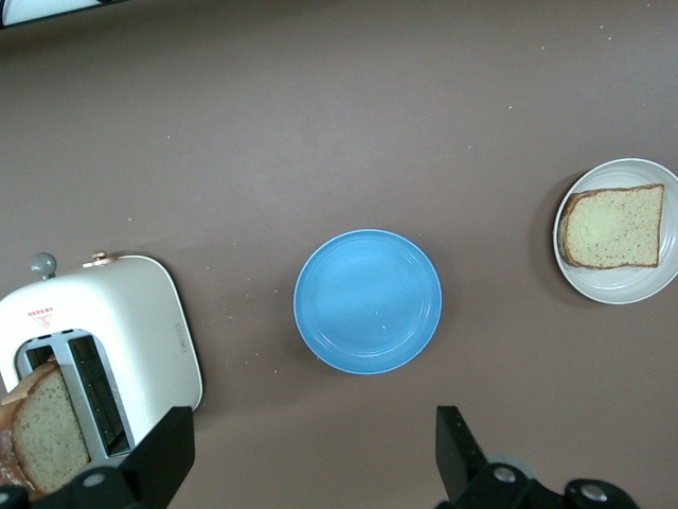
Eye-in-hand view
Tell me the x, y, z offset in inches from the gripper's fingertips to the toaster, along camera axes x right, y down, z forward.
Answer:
(-8.6, -0.1, 9.3)
